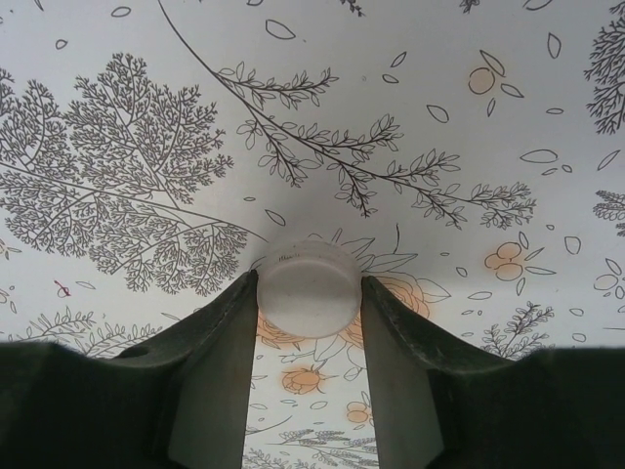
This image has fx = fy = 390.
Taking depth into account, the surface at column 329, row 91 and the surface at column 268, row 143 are 2.5 centimeters apart.
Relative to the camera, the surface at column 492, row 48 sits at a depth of 10.5 centimeters.
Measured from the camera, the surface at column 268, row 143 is 12.2 centimeters away.
